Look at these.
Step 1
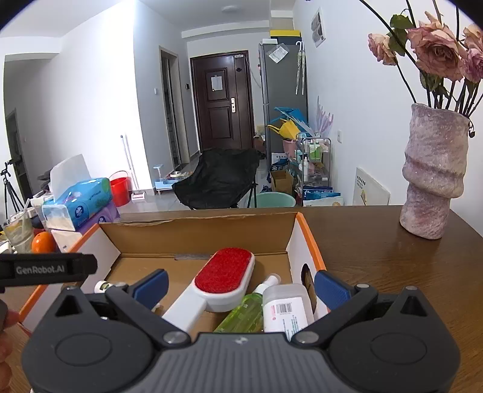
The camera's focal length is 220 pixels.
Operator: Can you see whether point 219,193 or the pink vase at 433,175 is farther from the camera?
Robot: point 219,193
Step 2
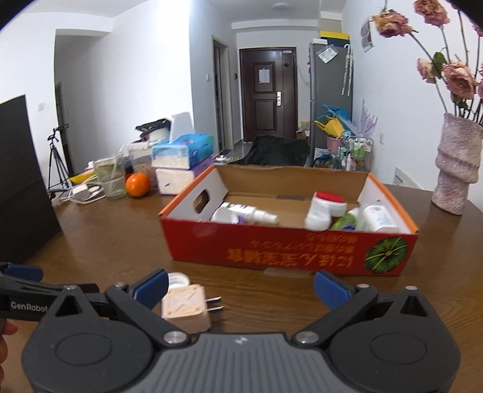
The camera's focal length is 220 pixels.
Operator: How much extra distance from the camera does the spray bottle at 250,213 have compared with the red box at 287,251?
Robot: 0.11 m
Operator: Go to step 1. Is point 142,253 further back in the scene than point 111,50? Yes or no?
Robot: no
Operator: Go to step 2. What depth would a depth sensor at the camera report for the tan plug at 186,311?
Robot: 0.19 m
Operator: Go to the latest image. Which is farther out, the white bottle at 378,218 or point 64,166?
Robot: point 64,166
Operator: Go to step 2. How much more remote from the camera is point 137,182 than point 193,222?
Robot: 0.24 m
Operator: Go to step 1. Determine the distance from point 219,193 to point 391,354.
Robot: 1.51 m
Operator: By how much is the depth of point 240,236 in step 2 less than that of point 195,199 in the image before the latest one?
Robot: 1.21 m
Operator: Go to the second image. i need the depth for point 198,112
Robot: 2.68 m
